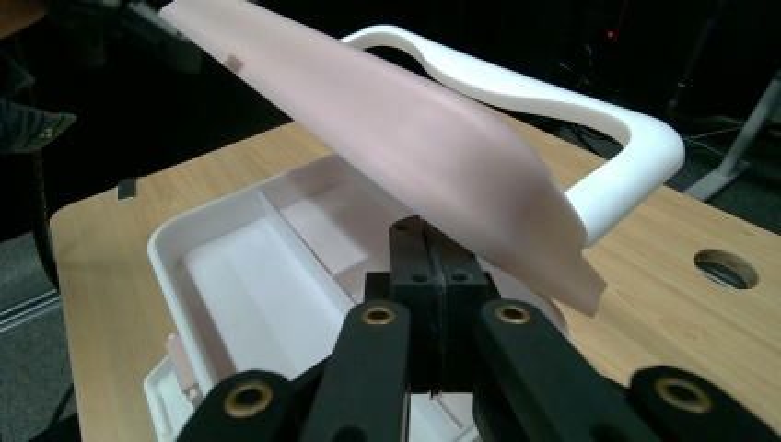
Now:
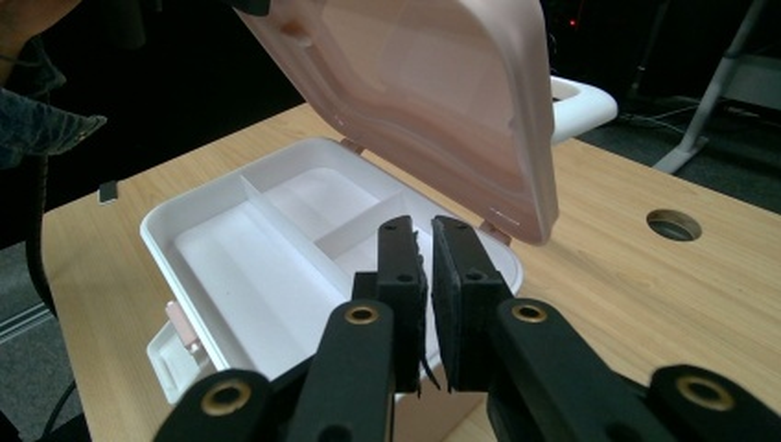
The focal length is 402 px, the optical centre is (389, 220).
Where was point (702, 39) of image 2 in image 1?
[750, 58]
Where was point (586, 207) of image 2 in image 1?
[626, 240]
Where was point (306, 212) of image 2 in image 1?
[326, 235]
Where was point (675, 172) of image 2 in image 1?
[711, 196]
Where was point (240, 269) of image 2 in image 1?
[250, 296]
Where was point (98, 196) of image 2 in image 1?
[116, 192]
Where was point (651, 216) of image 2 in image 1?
[699, 256]
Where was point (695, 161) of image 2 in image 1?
[733, 186]
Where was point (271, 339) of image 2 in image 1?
hidden
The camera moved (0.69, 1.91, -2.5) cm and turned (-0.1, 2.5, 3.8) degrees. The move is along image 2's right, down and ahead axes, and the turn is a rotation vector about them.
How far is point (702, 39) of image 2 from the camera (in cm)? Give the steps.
Same point in image 1: (750, 58)
Lens distortion: small
Corrected for the turn = (750, 58) rotated by (0.1, -2.5, -3.8) degrees = (709, 41)
Disparity in x = 709 - 702 = 7 px, too small to triangulate
Estimated depth ~ 173.2 cm
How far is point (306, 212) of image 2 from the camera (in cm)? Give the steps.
Same point in image 1: (326, 235)
Lens distortion: small
Corrected for the turn = (326, 235) rotated by (0.1, -2.5, -3.8) degrees = (309, 239)
Disparity in y = 239 - 212 = 27 px
Pixels from centre = 239 - 220 = 19 px
Depth = (focal length * move down - pixels from centre * move ahead) / disparity = (402 * 1.91 - 19 * (-2.5)) / 27 = (767.82 - (-47.5)) / 27 = 815.32 / 27 = 30.2 cm
